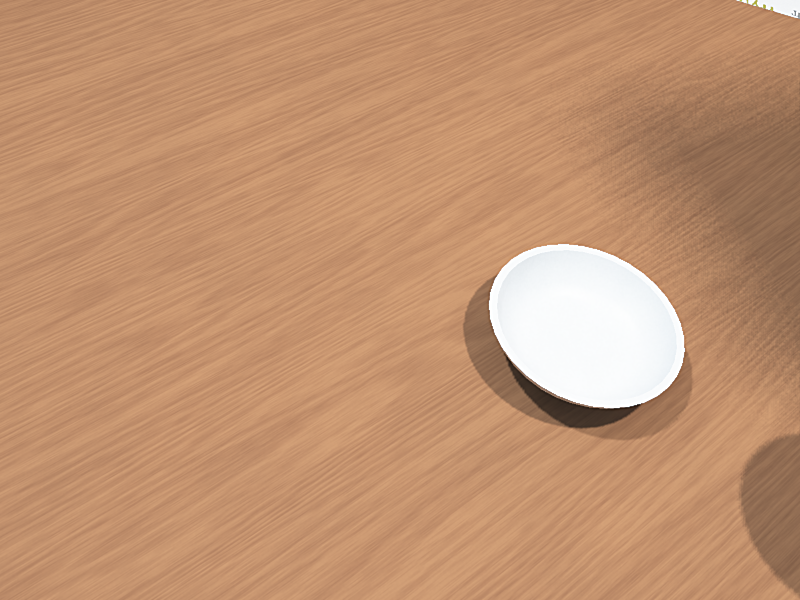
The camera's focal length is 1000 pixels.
The bowl at pixel (586, 326) is at a depth of 40 centimetres.
Relative to the camera, point (134, 550) sits at a depth of 32 centimetres.
For point (799, 8) versus point (630, 332), closer to the camera is point (630, 332).
Relative to the camera, point (379, 387) sits at a depth of 37 centimetres.
Between point (549, 246) and point (462, 507), the more distant from the lens is point (549, 246).
Measured from the camera, point (542, 323) is 40 centimetres away.
